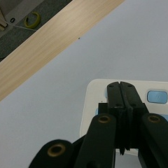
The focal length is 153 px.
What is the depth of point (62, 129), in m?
0.196
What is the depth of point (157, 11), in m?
0.201
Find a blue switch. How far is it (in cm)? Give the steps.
Pixel: (157, 96)
Edges: (147, 96), (167, 96)
Size in the image = 167 - 147 = 20 px
Physical size ≈ 1.8 cm
Distance from the camera = focal length * physical size / size in the image = 153 * 1.8 / 20 = 13.8 cm
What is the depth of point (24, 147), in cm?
20.6
